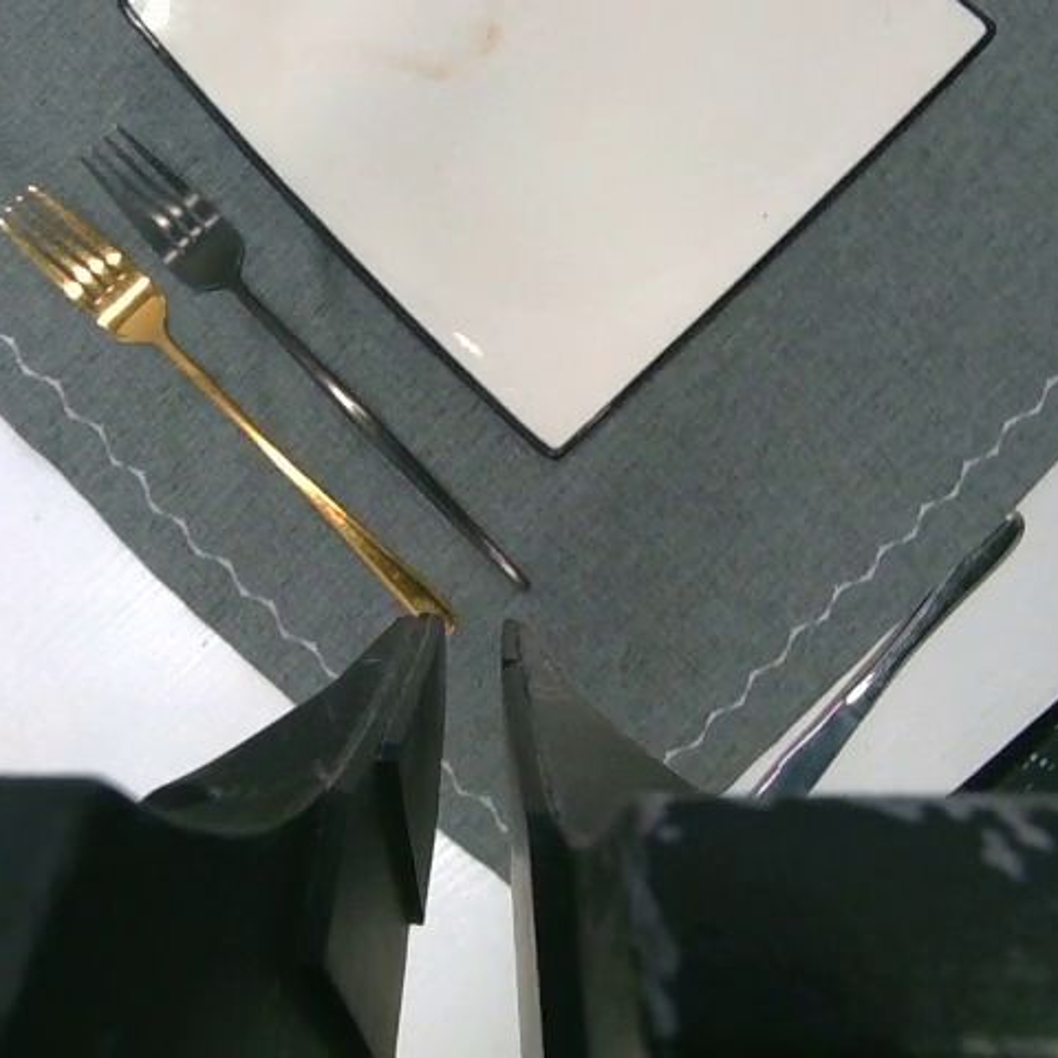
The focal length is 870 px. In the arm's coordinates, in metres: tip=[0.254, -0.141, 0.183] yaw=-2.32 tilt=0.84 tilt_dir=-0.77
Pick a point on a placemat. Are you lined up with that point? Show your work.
Placemat: at (876, 397)
Spot straight below the gripper: (475, 554)
Offset right in the picture ≈ 0.150 m
Offset up in the picture ≈ 0.060 m
Picture right, in the arm's axes = (cos(yaw), sin(yaw)) = (cos(-2.32), sin(-2.32)) = (-0.681, -0.732)
Picture up, in the arm's axes = (-sin(yaw), cos(yaw)) = (0.732, -0.681)
Move = offset right * picture right + offset up * picture up = 0.150 * (-0.681, -0.732) + 0.060 * (0.732, -0.681) = (-0.058, -0.151) m
Goal = tip + move = (0.254, -0.141) + (-0.058, -0.151) = (0.196, -0.292) m
Length of the move = sqrt((-0.058)^2 + (-0.151)^2) = 0.162 m
Lined up (within 0.02 m)? 0.162 >= 0.02, so no
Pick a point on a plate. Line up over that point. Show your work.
Plate: at (554, 177)
Spot straight below the gripper: (475, 554)
Offset right in the picture ≈ 0.027 m
Offset up in the picture ≈ 0.136 m
Picture right, in the arm's axes = (cos(yaw), sin(yaw)) = (cos(-2.32), sin(-2.32)) = (-0.681, -0.732)
Picture up, in the arm's axes = (-sin(yaw), cos(yaw)) = (0.732, -0.681)
Move = offset right * picture right + offset up * picture up = 0.027 * (-0.681, -0.732) + 0.136 * (0.732, -0.681) = (0.081, -0.112) m
Goal = tip + move = (0.254, -0.141) + (0.081, -0.112) = (0.335, -0.253) m
Length of the move = sqrt(0.081^2 + (-0.112)^2) = 0.138 m
Already lined up (within 0.02 m)? 0.138 >= 0.02, so no
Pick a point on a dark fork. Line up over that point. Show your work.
Dark fork: at (186, 230)
Spot straight below the gripper: (475, 554)
Offset right in the picture ≈ -0.106 m
Offset up in the picture ≈ 0.117 m
Picture right, in the arm's axes = (cos(yaw), sin(yaw)) = (cos(-2.32), sin(-2.32)) = (-0.681, -0.732)
Picture up, in the arm's axes = (-sin(yaw), cos(yaw)) = (0.732, -0.681)
Move = offset right * picture right + offset up * picture up = -0.106 * (-0.681, -0.732) + 0.117 * (0.732, -0.681) = (0.158, -0.002) m
Goal = tip + move = (0.254, -0.141) + (0.158, -0.002) = (0.412, -0.143) m
Length of the move = sqrt(0.158^2 + (-0.002)^2) = 0.158 m
Already lined up (within 0.02 m)? 0.158 >= 0.02, so no
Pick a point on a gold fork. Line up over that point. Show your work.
Gold fork: at (78, 258)
Spot straight below the gripper: (475, 554)
Offset right in the picture ≈ -0.143 m
Offset up in the picture ≈ 0.106 m
Picture right, in the arm's axes = (cos(yaw), sin(yaw)) = (cos(-2.32), sin(-2.32)) = (-0.681, -0.732)
Picture up, in the arm's axes = (-sin(yaw), cos(yaw)) = (0.732, -0.681)
Move = offset right * picture right + offset up * picture up = -0.143 * (-0.681, -0.732) + 0.106 * (0.732, -0.681) = (0.175, 0.032) m
Goal = tip + move = (0.254, -0.141) + (0.175, 0.032) = (0.429, -0.109) m
Length of the move = sqrt(0.175^2 + 0.032^2) = 0.178 m
Already lined up (within 0.02 m)? 0.178 >= 0.02, so no
